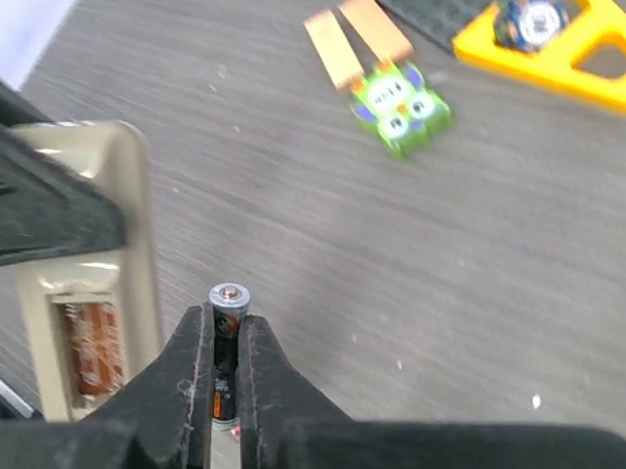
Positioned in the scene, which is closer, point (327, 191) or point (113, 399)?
point (113, 399)

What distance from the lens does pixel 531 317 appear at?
0.37 metres

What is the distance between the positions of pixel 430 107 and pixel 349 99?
73mm

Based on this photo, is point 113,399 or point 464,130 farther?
point 464,130

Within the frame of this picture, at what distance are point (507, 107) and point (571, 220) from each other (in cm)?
9.4

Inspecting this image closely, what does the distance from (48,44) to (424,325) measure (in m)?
0.51

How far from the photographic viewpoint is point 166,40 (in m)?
0.57

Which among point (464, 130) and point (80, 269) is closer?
point (80, 269)

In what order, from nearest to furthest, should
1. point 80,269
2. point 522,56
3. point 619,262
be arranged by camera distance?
point 80,269 → point 619,262 → point 522,56

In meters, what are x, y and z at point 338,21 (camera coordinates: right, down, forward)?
(0.019, -0.177, 0.507)

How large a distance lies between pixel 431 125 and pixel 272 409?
37.2cm

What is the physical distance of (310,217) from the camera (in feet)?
1.47

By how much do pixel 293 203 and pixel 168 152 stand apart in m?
0.14

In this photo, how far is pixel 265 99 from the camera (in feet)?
1.66

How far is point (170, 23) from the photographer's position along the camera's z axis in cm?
58.0

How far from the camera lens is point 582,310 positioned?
1.204 feet

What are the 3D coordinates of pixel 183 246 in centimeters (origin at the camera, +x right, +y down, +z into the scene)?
(-10.6, 1.0, 47.4)

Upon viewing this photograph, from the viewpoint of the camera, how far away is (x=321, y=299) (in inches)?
16.55

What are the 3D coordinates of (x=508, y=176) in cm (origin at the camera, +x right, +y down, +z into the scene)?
(12.7, -3.8, 41.3)

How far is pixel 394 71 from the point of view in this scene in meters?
0.45

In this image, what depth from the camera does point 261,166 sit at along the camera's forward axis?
1.575ft

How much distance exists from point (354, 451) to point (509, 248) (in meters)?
0.38

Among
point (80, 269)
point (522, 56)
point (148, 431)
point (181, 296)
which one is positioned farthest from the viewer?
point (181, 296)
